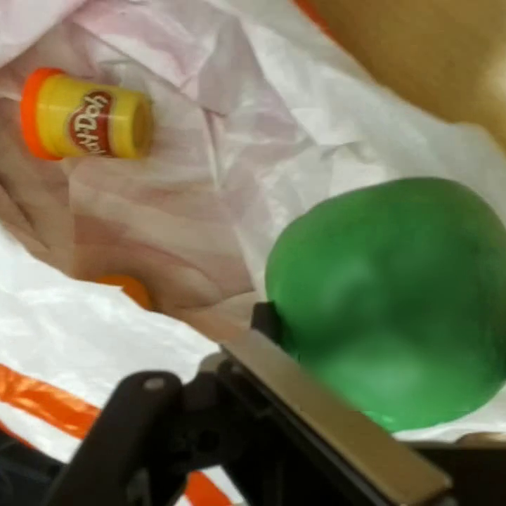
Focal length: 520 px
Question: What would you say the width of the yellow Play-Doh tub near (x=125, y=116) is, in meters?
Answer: around 0.040 m

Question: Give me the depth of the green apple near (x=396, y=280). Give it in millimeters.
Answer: around 134 mm

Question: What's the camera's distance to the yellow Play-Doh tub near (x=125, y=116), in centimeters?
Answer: around 27.7 cm

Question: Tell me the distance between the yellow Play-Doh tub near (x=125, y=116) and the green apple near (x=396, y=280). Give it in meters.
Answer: around 0.203 m

